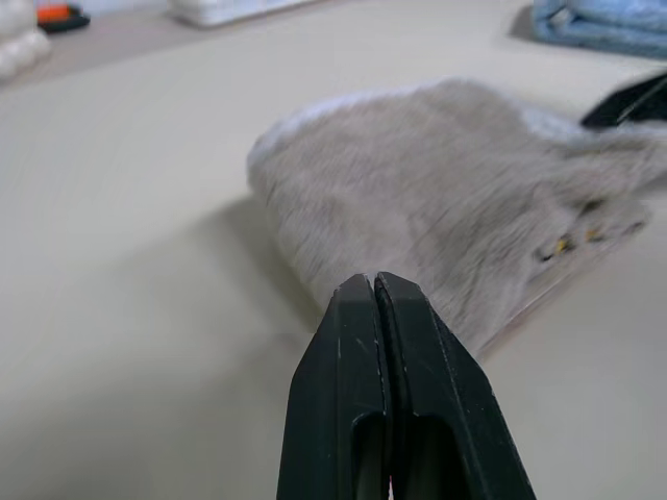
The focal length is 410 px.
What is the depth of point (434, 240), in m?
0.14
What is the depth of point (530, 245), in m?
0.13
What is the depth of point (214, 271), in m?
0.17
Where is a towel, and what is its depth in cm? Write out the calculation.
Position in the image: (456, 188)
Endpoints: (248, 165), (607, 249)
Size in pixels = √((607 - 248)² + (249 - 165)²) = 369 px
Physical size ≈ 14.6 cm
Distance = focal length × physical size / size in pixels = 410 × 14.6 / 369 = 16.2 cm
